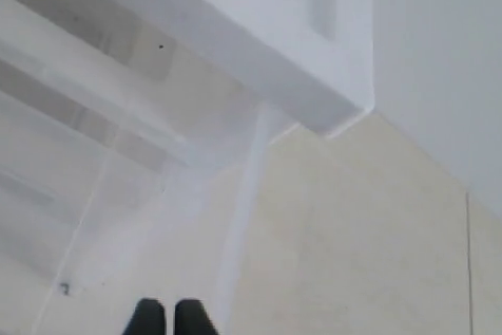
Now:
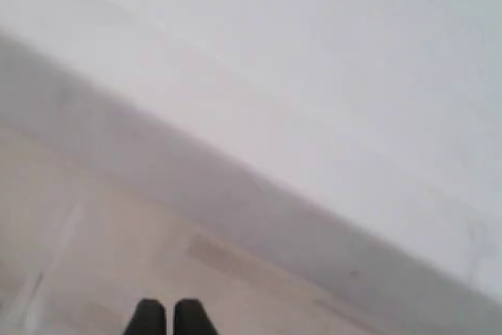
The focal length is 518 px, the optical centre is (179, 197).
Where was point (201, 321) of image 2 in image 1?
on the gripper
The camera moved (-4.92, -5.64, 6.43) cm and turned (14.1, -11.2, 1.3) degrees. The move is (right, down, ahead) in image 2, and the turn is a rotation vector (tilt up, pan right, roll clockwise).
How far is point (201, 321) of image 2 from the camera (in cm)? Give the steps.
In image 1: it moves with the camera, so can't triangulate
Depth ≈ 10.5 cm
